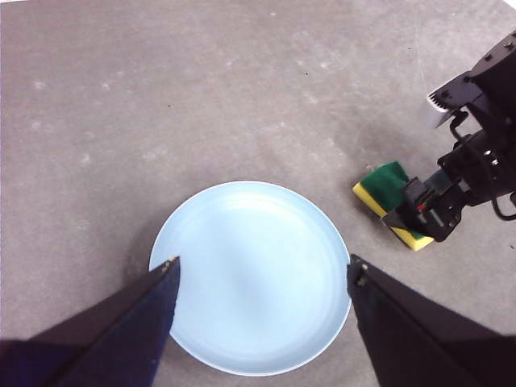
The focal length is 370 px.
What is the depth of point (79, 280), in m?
0.358
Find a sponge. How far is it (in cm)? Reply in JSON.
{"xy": [379, 189], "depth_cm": 44.0}
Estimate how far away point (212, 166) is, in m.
0.463
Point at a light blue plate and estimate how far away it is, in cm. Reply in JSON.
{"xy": [264, 301], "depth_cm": 37.2}
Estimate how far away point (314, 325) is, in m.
0.364
